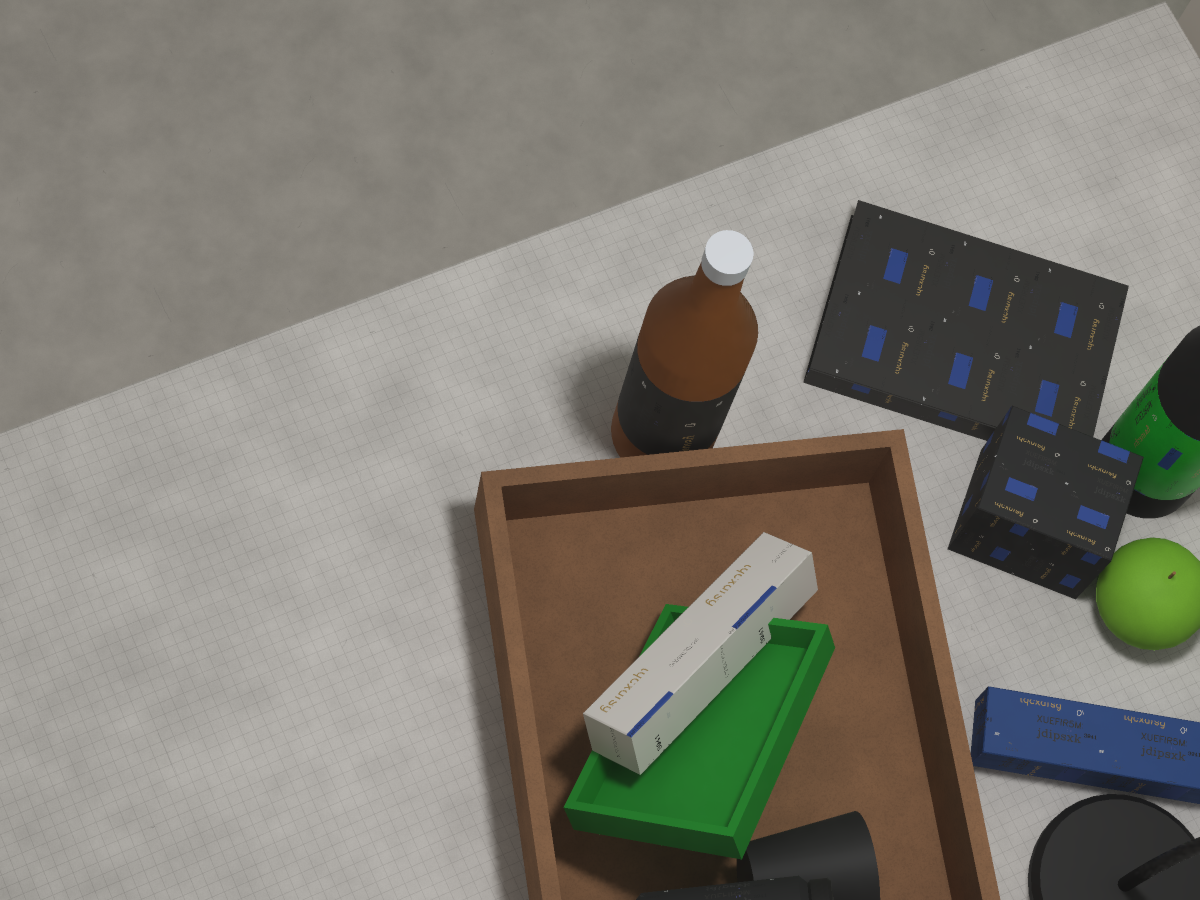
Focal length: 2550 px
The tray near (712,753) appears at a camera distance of 1.69 meters.
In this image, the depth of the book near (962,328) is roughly 1.88 meters.
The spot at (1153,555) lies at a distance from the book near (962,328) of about 0.22 meters.
